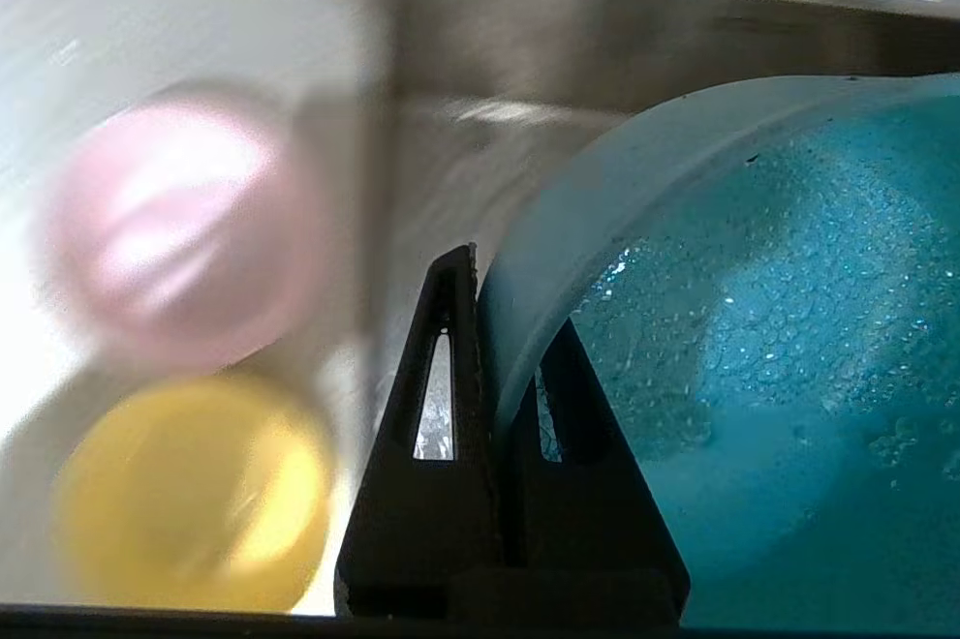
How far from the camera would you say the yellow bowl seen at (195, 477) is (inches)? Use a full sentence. Looking through the camera, the yellow bowl seen at (195, 477) is about 13.4 inches away.
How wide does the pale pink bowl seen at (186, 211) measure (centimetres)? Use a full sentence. The width of the pale pink bowl seen at (186, 211) is 14.6 centimetres.
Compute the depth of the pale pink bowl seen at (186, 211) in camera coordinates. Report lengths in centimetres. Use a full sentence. The depth of the pale pink bowl seen at (186, 211) is 34.3 centimetres.
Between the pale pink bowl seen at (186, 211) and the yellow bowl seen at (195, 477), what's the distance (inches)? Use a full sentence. The pale pink bowl seen at (186, 211) and the yellow bowl seen at (195, 477) sit about 5.7 inches from each other.
